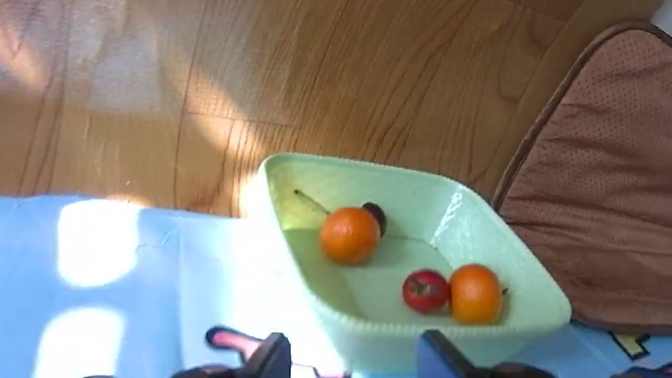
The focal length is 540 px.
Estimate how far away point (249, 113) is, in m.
0.385
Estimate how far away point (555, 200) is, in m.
0.500
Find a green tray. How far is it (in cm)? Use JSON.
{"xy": [443, 228], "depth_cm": 42.0}
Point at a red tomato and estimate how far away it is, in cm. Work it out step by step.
Pixel: (423, 290)
Endpoints: (402, 291), (449, 291)
Size in the image = 449 - 402 = 47 px
Physical size: about 3.0 cm
Depth = focal length * physical size / size in the image = 540 * 3.0 / 47 = 34.5 cm
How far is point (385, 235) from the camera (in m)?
0.413
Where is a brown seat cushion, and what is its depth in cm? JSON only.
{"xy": [612, 186], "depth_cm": 51.4}
